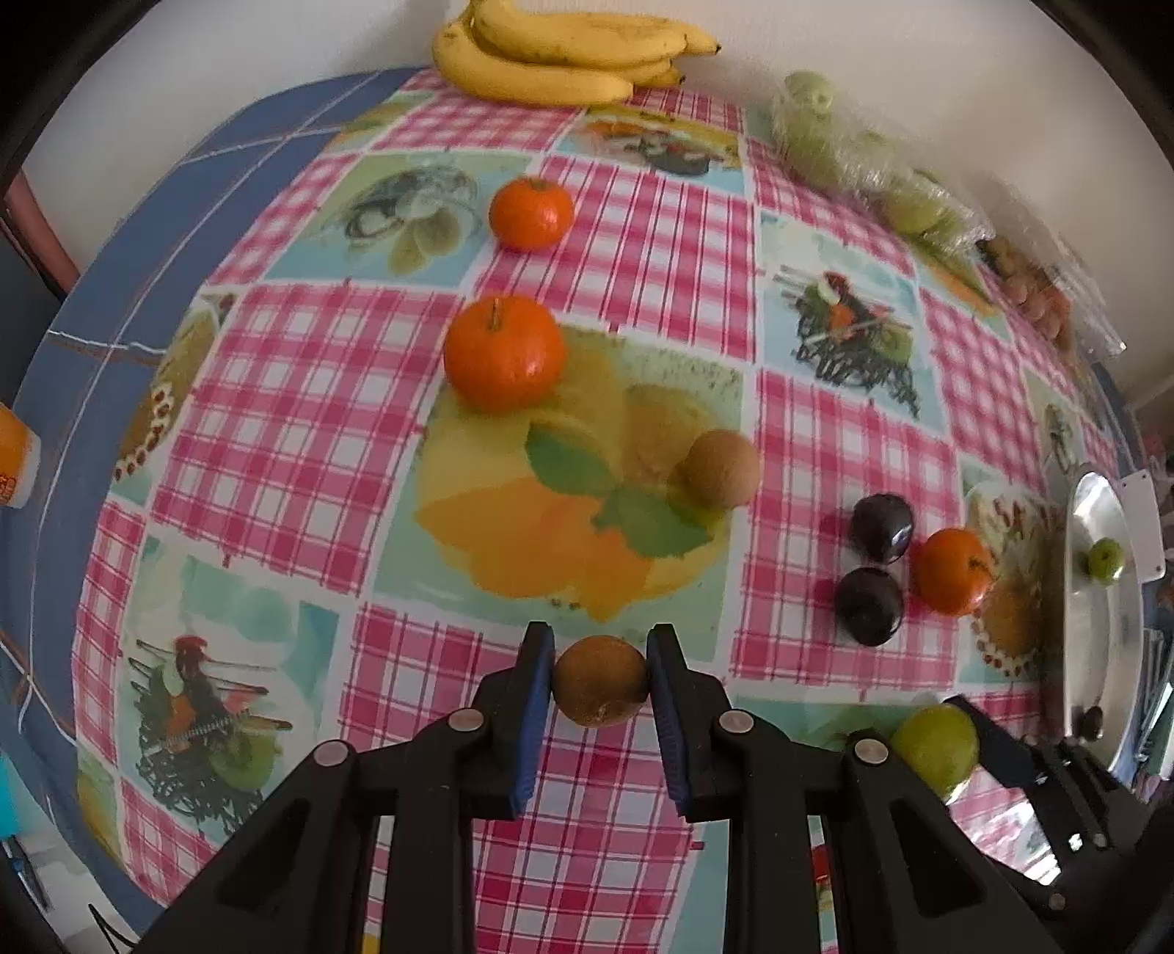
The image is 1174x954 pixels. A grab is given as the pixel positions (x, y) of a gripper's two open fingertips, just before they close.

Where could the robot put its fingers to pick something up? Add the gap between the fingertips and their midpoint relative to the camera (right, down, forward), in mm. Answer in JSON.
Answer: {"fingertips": [[420, 385], [594, 365]], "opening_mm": 60, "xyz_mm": [-29, -48, 145]}

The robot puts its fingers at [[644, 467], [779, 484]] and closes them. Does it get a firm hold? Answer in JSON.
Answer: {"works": true}

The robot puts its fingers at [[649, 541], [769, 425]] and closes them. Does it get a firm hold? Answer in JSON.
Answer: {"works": true}

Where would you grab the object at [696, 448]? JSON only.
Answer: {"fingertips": [[667, 426], [762, 530]]}

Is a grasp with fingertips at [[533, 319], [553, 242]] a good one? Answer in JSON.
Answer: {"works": false, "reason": "finger_hits_object"}

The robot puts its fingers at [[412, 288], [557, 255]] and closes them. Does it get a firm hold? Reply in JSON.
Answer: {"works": false, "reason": "slips"}

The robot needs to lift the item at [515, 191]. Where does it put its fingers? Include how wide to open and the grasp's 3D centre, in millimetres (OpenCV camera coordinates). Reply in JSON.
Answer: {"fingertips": [[484, 207], [581, 258]], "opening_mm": 59, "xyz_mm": [-28, -124, 166]}

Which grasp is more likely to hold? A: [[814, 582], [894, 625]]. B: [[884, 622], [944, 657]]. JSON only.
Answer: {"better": "A", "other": "finger_hits_object"}

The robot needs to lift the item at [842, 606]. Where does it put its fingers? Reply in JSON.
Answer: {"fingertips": [[786, 550], [910, 659]]}

